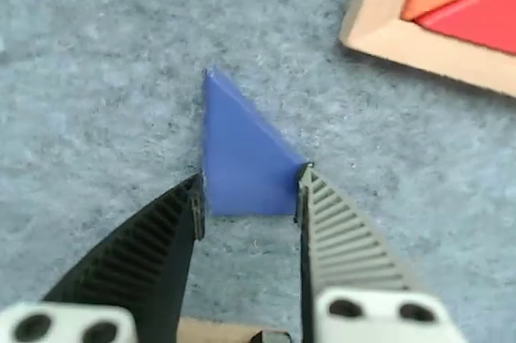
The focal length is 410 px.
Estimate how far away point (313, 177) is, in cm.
11.9
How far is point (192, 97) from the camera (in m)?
0.119
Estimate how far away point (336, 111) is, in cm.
12.1
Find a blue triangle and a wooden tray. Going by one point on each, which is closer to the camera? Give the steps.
Blue triangle: pixel (241, 148), depth ≈ 12.0 cm
Wooden tray: pixel (379, 1), depth ≈ 9.7 cm
Comparison: 9.7 < 12.0
Answer: wooden tray
